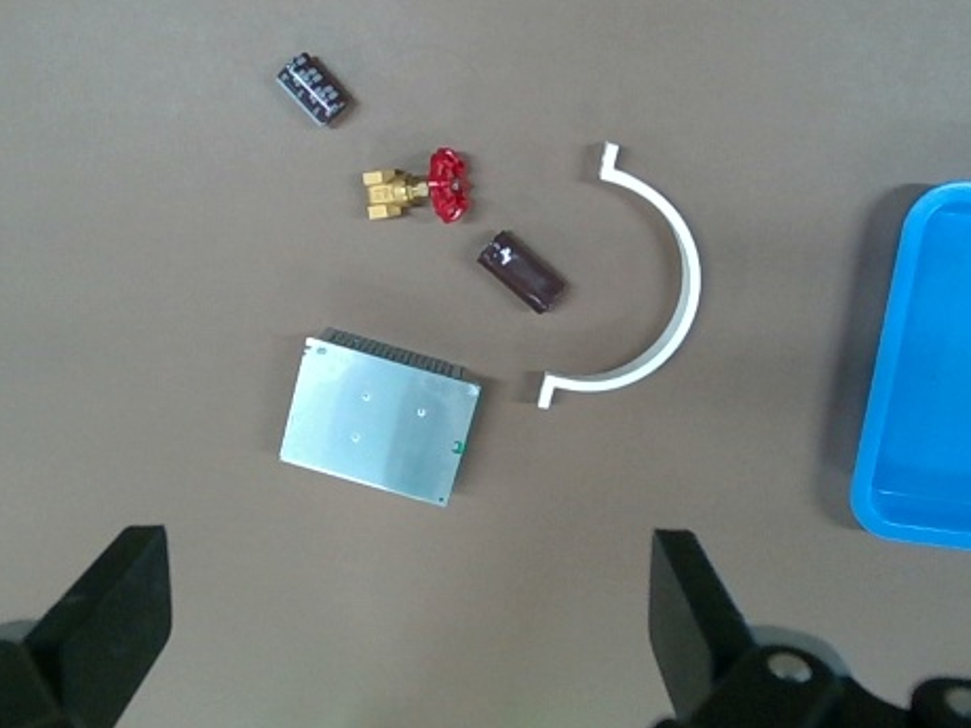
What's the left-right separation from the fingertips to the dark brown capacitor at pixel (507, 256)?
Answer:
43 millimeters to the right or so.
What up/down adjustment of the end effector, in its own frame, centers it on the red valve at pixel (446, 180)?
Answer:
It's 84 millimeters up.
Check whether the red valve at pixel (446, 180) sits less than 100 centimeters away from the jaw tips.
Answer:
yes
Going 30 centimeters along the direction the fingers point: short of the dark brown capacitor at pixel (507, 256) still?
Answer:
yes
